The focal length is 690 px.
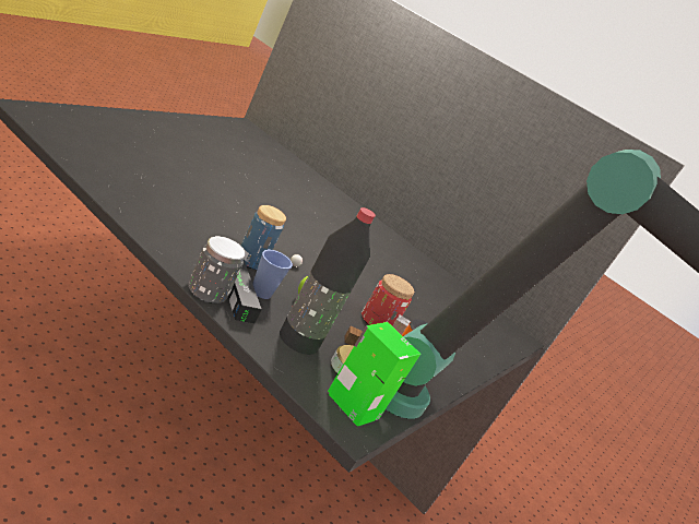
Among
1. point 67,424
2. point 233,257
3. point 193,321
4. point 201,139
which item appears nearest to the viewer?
point 233,257

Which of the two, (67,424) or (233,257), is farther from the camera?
(67,424)

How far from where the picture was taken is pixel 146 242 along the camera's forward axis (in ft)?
4.76

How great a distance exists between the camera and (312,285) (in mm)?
1317

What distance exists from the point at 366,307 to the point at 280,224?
278mm

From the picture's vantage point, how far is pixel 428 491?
2.21m

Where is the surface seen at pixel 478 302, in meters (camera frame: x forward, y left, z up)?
(1.235, -0.227, -0.072)

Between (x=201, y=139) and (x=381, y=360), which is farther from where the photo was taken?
(x=201, y=139)

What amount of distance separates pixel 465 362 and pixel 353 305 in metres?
0.30

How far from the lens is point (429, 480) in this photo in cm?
220.5

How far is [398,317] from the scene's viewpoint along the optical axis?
1.53 m

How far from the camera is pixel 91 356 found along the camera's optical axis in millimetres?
2125

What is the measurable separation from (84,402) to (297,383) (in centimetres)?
96.6

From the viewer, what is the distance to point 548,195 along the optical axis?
1898 millimetres

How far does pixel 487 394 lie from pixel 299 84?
116.5cm

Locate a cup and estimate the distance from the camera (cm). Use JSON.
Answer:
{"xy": [270, 273], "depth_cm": 144.0}

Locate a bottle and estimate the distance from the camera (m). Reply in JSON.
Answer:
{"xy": [328, 285], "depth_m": 1.301}

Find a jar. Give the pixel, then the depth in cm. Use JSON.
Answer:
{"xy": [388, 300], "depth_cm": 154.9}

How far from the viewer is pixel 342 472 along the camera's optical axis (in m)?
2.22

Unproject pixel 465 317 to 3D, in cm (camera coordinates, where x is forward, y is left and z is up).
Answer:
(125.2, -20.7, -9.9)
